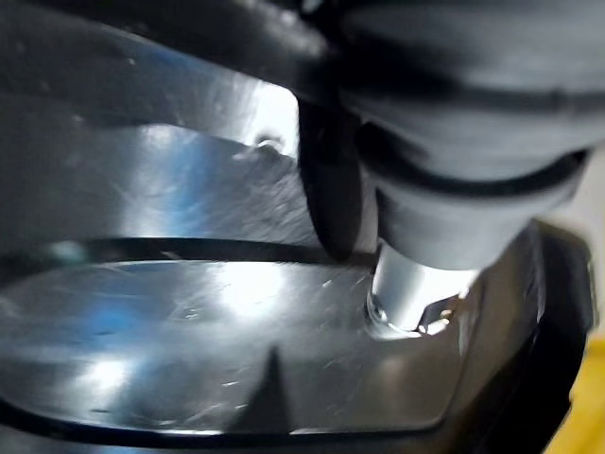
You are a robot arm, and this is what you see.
In this image, the depth of point x=50, y=113 is roughly 7.4 centimeters.
Seen from the camera, point x=317, y=54 lies at a depth of 7.1 centimeters.
In this image, the depth of point x=284, y=75 is roughly 7.5 centimeters.
Seen from the camera, point x=456, y=283 lies at a depth of 8.9 centimeters.
Between point x=159, y=332 and point x=105, y=81, the more distant from the lens is point x=159, y=332.
The camera is separated from point x=233, y=198 by 9.7 centimeters.
